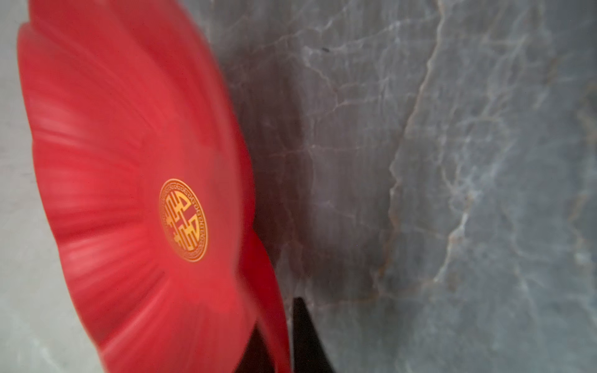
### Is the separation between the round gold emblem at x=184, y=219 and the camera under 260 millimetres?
Yep

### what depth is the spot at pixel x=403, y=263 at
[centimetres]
Approximately 7.9 centimetres

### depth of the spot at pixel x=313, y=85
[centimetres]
Approximately 8.7 centimetres

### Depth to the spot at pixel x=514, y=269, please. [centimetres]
Approximately 6.2 centimetres

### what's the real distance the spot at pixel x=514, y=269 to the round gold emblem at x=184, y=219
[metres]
Approximately 0.167 metres

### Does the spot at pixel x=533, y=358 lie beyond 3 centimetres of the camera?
Yep

